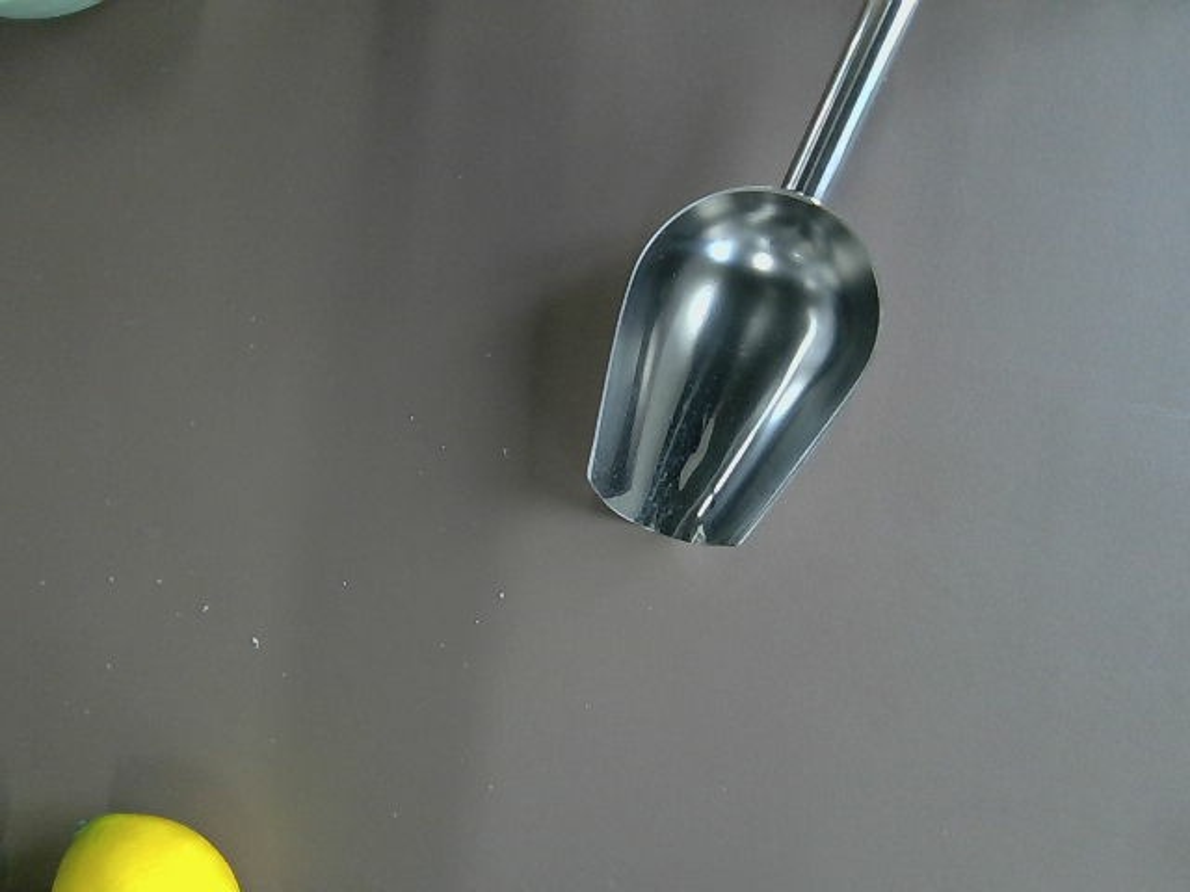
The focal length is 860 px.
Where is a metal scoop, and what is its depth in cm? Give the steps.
Pixel: (750, 316)
Edge pixels: (657, 232), (876, 291)
Size in pixels = sqrt((876 - 657)^2 + (291 - 232)^2) = 227 px
Actual size ≈ 8.6 cm
Depth = focal length * actual size / size in pixels = 860 * 8.6 / 227 = 32.6 cm
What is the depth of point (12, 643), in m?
0.392
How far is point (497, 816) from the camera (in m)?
0.385
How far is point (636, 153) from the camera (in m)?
0.368
